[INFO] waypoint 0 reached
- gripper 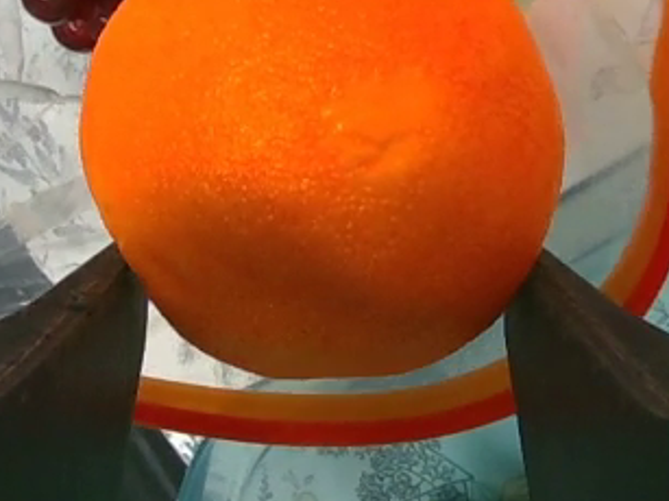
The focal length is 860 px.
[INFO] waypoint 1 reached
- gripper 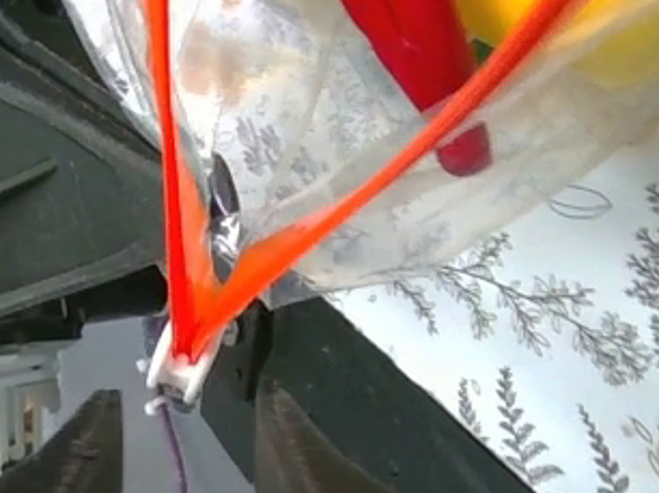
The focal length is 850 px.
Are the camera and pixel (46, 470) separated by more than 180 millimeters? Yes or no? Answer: No.
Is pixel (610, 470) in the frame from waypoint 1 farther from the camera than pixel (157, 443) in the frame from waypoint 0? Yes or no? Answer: No.
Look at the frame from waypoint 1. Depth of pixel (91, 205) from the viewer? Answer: 148 millimeters.
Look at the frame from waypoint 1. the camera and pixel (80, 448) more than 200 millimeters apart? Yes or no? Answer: No.
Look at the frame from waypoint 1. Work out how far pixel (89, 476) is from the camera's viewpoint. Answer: 97 millimeters.
